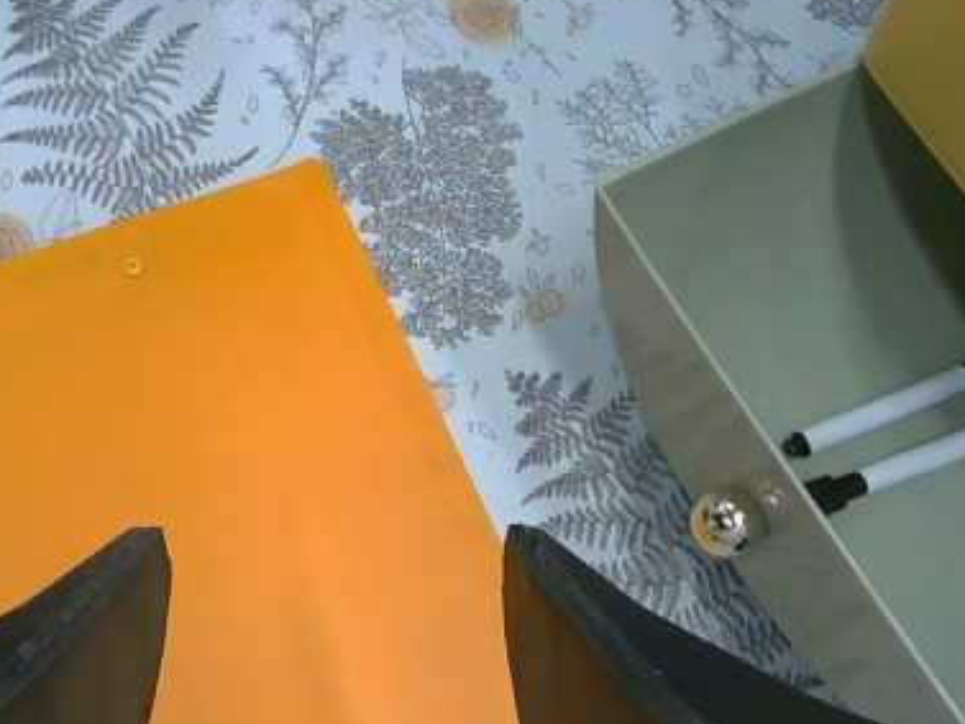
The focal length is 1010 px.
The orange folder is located 24.2 centimeters from the end effector's fingertips.
